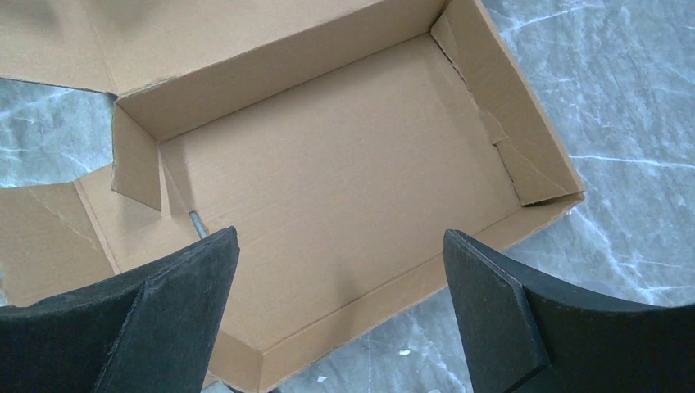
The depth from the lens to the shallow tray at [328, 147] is 29.3 cm.
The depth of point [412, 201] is 29.6 cm.
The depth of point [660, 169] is 33.5 cm.
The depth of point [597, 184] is 32.4 cm.
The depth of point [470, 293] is 11.6 cm.
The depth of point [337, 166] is 29.2 cm.
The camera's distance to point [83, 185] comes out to 26.4 cm.
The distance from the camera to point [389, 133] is 30.1 cm.
